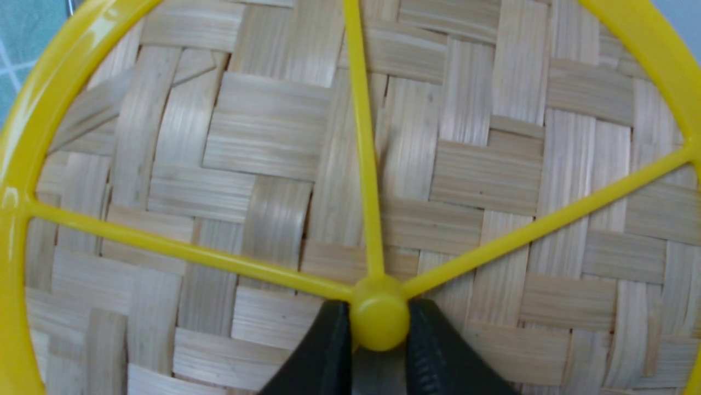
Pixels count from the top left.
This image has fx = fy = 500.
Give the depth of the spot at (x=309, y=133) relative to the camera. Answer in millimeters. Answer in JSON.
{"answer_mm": 139}
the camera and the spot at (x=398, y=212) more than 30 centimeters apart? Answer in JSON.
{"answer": false}
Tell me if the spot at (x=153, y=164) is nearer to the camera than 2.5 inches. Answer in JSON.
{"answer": false}
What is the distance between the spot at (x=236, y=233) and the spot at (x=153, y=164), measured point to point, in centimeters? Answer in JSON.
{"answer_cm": 2.9}
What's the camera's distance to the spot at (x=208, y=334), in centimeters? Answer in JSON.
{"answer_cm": 12.6}
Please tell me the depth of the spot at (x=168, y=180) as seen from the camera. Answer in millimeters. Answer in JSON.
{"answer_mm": 136}
